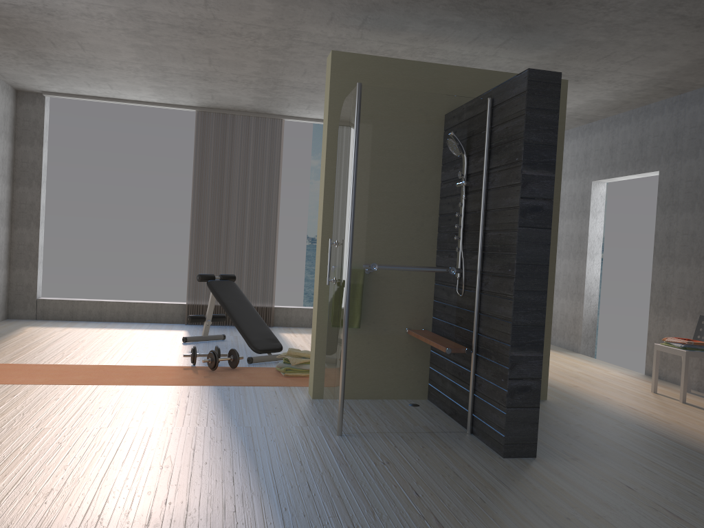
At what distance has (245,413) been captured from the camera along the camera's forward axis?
396 cm

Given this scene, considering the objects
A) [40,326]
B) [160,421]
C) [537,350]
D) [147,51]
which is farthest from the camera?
[40,326]

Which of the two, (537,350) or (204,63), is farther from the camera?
(204,63)

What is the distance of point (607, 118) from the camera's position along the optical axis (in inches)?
275

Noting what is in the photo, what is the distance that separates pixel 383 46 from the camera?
196 inches

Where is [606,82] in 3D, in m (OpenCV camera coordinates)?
(2.35, -1.67, 5.63)

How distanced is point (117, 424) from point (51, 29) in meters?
3.40

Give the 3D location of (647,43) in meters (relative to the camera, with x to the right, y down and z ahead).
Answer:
(2.22, -1.65, 4.57)

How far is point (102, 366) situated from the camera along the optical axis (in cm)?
509

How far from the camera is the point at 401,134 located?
11.8 feet

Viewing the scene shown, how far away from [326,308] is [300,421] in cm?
89

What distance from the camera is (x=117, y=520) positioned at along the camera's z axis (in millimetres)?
2388

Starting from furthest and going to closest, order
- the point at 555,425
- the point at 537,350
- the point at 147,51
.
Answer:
the point at 147,51, the point at 555,425, the point at 537,350

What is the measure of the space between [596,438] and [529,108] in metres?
2.10

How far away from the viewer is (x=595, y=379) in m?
5.78

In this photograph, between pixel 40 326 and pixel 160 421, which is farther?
pixel 40 326

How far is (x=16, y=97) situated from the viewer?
7.33 metres

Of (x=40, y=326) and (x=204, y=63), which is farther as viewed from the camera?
(x=40, y=326)

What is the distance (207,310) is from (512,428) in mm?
3998

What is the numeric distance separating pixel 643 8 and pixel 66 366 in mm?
5028

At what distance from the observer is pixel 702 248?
18.1 ft

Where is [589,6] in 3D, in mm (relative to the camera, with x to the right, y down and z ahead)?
(1542, -1672, 3959)

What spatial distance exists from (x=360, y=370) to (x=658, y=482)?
1.67m
